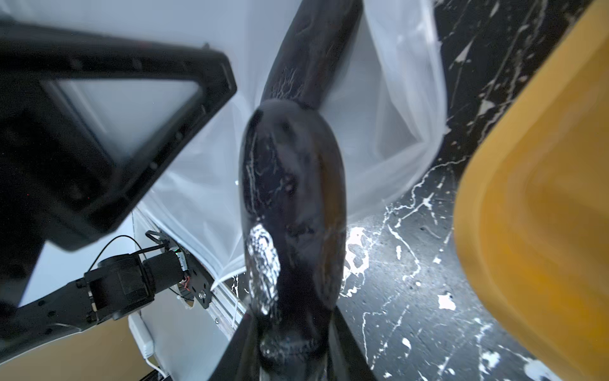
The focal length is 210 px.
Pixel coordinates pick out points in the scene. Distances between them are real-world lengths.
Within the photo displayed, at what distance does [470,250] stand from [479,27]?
0.404 feet

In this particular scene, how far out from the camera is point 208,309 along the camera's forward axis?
40.9cm

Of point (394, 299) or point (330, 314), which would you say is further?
point (394, 299)

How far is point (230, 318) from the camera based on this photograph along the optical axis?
36.0cm

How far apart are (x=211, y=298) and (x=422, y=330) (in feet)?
1.149

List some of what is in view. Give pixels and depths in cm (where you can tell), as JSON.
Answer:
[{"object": "bag", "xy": [389, 115]}, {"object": "eggplant", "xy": [290, 204]}, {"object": "desk", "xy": [411, 263], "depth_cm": 16.6}]

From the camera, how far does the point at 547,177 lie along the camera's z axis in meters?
0.111

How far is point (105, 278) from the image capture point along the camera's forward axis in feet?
1.054

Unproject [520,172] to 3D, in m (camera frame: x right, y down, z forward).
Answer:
(0.123, -0.011, 0.116)

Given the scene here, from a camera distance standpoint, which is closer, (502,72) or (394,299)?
(502,72)

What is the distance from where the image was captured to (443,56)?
13.4 cm

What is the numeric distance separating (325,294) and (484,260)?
0.204 feet

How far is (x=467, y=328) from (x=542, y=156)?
0.375 feet

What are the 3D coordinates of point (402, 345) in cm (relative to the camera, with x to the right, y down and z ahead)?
(9.1, 12.2, 18.3)

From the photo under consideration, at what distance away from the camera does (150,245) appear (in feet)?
1.766

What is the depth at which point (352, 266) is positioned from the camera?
0.199 metres

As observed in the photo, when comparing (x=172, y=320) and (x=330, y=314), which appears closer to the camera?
(x=330, y=314)

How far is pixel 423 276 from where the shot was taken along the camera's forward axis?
0.534 feet
